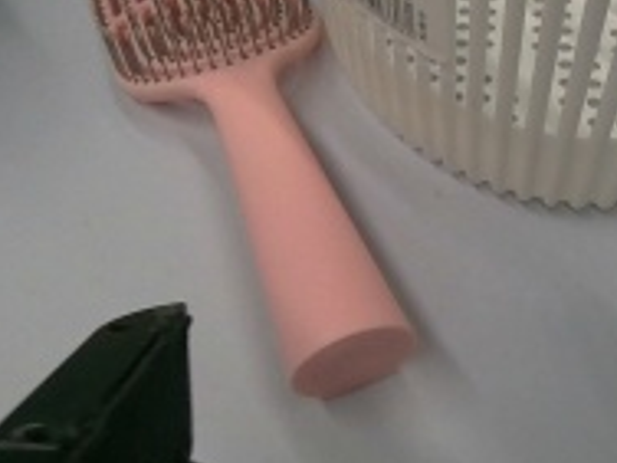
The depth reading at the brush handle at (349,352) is 0.16 metres.
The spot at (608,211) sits 0.20 metres from the camera.
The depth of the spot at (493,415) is 0.17 metres.
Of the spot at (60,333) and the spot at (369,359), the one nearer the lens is the spot at (369,359).
